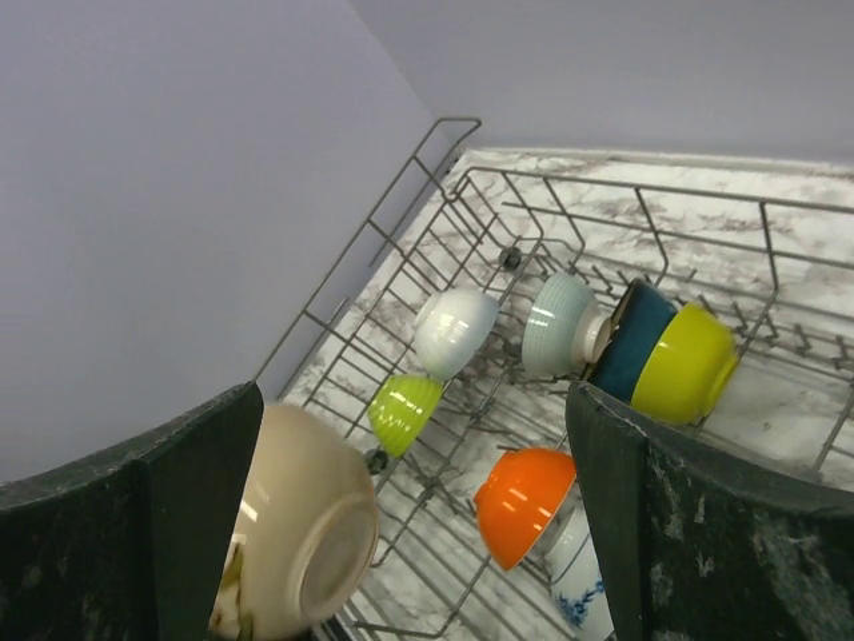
The estimated width of the orange bowl at column 523, row 493 is 6.6 centimetres.
The physical length of the orange bowl at column 523, row 493 comes to roughly 9.9 centimetres.
When the white bowl at column 455, row 321 and the orange bowl at column 523, row 493 are compared by distance to the camera, the closer is the orange bowl.
